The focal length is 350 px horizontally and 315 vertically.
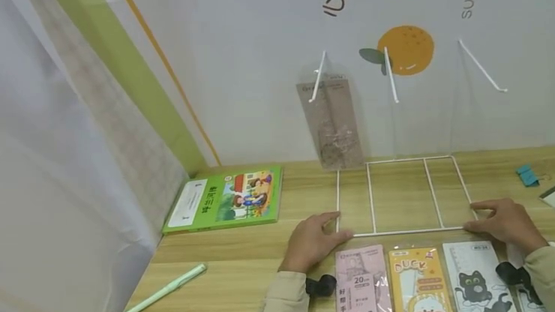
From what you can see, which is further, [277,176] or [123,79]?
[277,176]

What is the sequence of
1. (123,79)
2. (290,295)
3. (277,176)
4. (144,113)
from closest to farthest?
(290,295) → (123,79) → (144,113) → (277,176)

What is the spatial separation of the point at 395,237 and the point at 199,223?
0.375 metres

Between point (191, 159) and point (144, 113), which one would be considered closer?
point (144, 113)

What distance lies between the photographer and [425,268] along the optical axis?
0.519 meters

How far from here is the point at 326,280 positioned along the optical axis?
535 mm

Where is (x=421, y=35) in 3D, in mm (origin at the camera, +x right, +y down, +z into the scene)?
(235, -222, 545)

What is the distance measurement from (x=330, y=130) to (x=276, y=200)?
20.6 centimetres

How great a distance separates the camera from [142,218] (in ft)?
2.226

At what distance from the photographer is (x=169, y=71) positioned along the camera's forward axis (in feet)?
2.057

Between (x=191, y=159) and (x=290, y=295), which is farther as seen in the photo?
(x=191, y=159)

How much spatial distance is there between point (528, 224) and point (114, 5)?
658 mm

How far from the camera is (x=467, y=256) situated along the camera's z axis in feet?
1.693

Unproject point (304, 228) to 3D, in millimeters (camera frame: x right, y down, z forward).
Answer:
(45, 134, 581)

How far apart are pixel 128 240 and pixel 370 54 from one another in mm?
563

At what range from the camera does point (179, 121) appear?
27.92 inches

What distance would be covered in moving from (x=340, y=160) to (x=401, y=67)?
0.220m

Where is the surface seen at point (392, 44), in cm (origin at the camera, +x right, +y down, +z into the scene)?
(19.0, -20.9, 56.4)

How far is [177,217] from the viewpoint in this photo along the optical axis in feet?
2.454

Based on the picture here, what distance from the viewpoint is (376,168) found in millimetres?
727

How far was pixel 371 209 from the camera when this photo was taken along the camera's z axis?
64.9 cm

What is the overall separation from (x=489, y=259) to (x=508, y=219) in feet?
0.303

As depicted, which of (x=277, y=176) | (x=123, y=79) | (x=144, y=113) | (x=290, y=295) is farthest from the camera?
(x=277, y=176)
